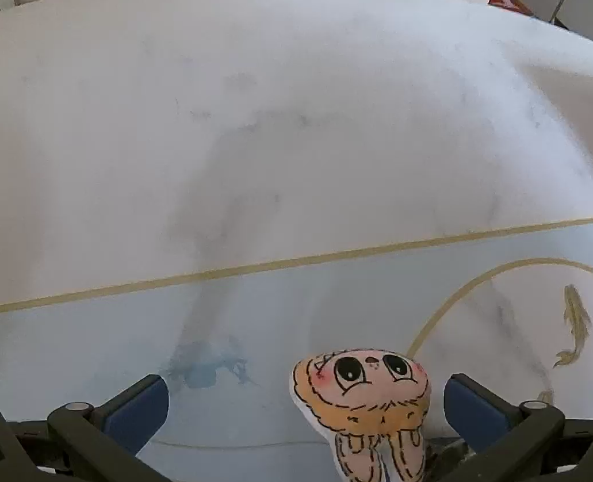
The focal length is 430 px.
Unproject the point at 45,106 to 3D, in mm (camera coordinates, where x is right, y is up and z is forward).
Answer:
(-155, 87, 226)

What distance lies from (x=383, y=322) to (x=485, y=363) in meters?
0.052

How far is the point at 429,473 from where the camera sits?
0.128m

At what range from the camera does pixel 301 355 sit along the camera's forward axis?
16.8 cm

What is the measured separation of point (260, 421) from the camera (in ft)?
0.496

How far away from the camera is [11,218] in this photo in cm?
18.2

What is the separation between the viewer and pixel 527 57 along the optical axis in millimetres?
343

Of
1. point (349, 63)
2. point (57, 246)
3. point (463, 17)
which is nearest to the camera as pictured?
point (57, 246)

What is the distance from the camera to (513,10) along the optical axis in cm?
207.2

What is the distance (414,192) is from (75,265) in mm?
172

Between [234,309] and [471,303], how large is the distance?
109 millimetres

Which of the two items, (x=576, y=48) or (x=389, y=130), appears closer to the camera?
(x=389, y=130)

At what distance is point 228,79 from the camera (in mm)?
252

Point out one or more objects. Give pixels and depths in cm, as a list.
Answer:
- white marble-patterned table (254, 123): 23.4 cm

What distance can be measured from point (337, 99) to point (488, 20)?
24.9 cm

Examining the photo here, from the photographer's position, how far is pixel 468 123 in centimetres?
26.4

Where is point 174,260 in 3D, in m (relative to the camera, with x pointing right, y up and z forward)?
(-0.053, -0.008, 0.183)

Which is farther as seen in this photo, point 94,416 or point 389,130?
point 389,130
